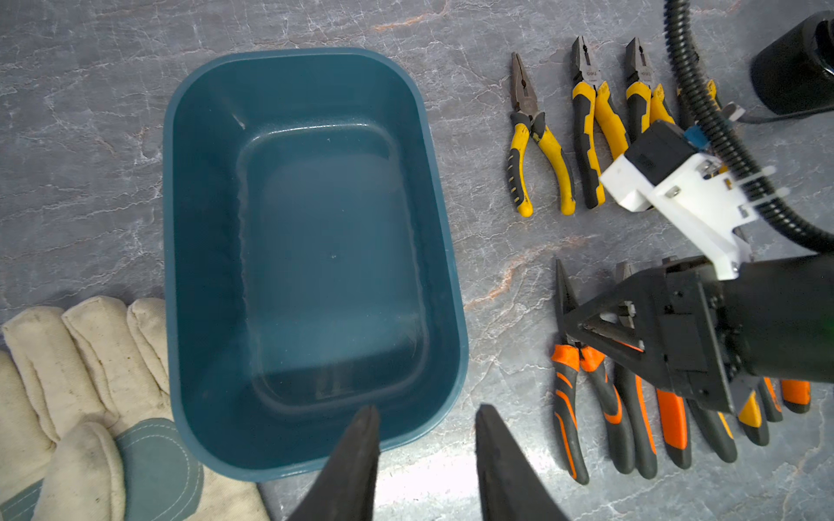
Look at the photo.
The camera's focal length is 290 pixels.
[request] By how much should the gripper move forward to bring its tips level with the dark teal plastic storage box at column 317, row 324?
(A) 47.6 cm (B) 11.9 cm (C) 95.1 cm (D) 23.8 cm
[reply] (B) 11.9 cm
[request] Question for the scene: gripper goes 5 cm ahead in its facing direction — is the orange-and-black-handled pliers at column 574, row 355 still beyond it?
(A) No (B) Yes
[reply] (B) Yes
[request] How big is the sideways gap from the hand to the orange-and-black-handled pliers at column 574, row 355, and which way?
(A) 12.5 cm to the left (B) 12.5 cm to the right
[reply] (B) 12.5 cm to the right
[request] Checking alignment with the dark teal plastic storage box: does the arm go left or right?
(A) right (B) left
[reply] (B) left
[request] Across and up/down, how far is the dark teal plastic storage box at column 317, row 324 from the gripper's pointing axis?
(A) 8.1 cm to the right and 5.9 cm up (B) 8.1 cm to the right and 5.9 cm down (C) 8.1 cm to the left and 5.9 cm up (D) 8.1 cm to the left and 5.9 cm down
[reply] (D) 8.1 cm to the left and 5.9 cm down
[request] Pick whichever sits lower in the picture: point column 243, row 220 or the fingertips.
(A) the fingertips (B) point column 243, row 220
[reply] (A) the fingertips
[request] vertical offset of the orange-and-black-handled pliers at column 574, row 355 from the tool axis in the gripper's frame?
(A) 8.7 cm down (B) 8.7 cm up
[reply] (A) 8.7 cm down
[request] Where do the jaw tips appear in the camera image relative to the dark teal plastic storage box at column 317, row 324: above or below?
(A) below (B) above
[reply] (A) below
